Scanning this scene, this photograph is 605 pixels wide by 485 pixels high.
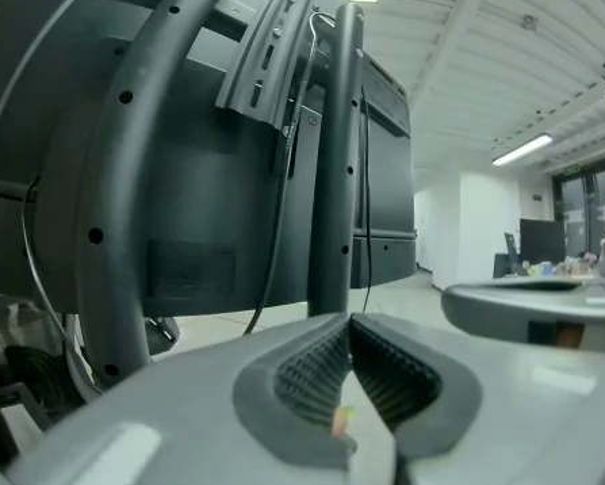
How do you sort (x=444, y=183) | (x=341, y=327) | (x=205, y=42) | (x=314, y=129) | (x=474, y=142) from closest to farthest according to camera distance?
(x=341, y=327) → (x=205, y=42) → (x=314, y=129) → (x=474, y=142) → (x=444, y=183)

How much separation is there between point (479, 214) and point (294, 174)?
3.821 m

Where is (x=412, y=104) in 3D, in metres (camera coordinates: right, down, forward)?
(1.224, -1.589, 1.807)

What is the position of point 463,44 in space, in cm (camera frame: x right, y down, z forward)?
(131.3, -170.1, 90.5)

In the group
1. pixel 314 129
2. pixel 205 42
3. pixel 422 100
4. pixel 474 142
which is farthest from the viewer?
pixel 474 142

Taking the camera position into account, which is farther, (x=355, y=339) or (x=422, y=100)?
(x=422, y=100)

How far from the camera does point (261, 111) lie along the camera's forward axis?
0.197 m

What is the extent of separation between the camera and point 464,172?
2684 mm

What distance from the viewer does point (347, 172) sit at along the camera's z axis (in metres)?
0.212

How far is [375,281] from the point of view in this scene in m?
0.399

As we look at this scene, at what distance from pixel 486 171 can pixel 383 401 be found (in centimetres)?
425.3

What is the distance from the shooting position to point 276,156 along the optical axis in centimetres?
26.6

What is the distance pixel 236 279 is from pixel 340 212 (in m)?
0.145

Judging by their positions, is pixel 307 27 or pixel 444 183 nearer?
pixel 307 27

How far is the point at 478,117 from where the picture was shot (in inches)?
69.47

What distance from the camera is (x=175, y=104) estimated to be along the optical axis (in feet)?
0.627

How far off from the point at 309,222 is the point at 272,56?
229 millimetres

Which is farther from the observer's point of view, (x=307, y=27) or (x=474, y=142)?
(x=474, y=142)

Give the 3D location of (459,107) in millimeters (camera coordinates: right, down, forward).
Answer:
(1912, -1667, 1726)

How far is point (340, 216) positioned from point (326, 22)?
1.075 ft

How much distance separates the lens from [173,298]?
0.686ft

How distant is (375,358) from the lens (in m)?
0.083

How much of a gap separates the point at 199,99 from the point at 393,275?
0.478m
